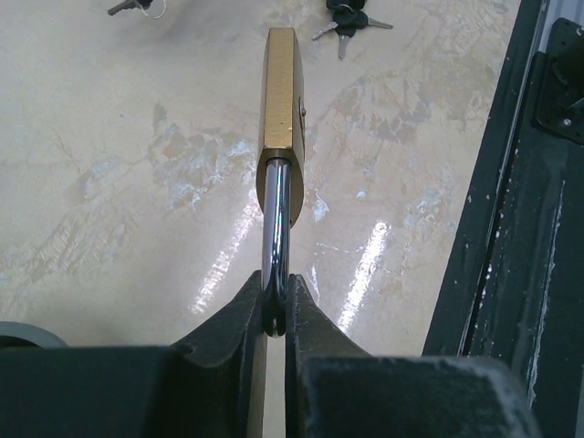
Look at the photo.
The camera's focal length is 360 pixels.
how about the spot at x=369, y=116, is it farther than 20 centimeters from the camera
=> yep
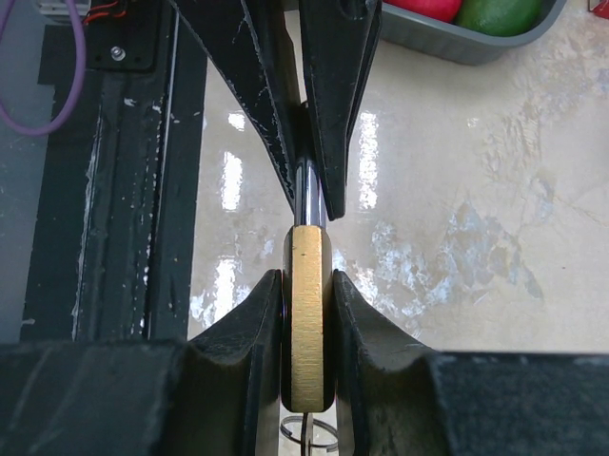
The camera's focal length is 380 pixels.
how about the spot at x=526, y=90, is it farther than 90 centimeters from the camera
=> nope
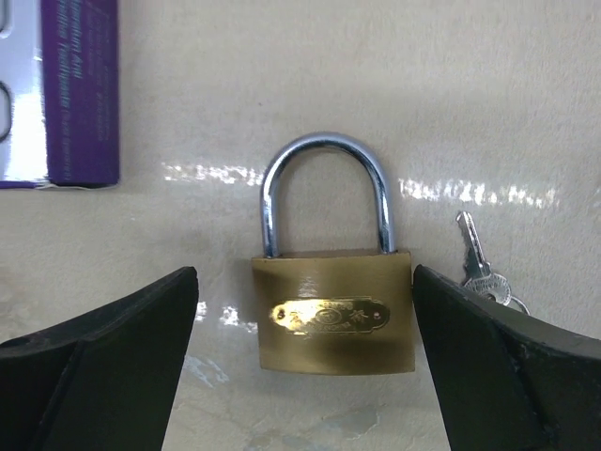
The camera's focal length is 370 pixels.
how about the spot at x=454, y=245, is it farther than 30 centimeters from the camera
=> nope
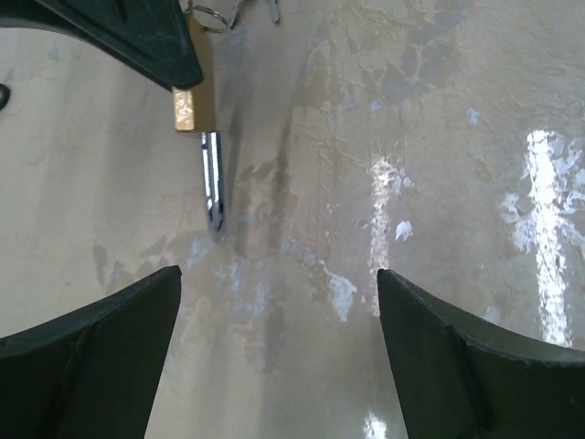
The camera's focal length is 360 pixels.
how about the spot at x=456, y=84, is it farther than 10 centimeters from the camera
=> yep
